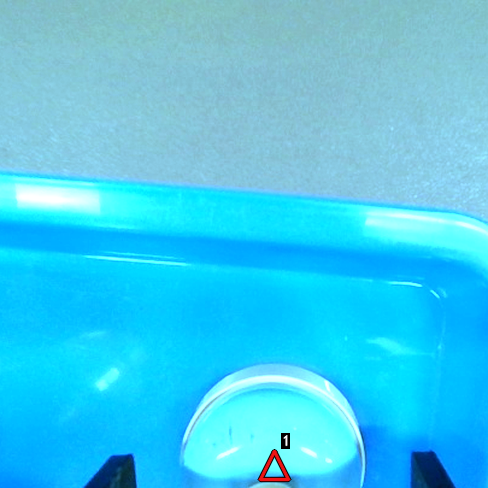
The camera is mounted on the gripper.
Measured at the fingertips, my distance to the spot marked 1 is 27 mm.
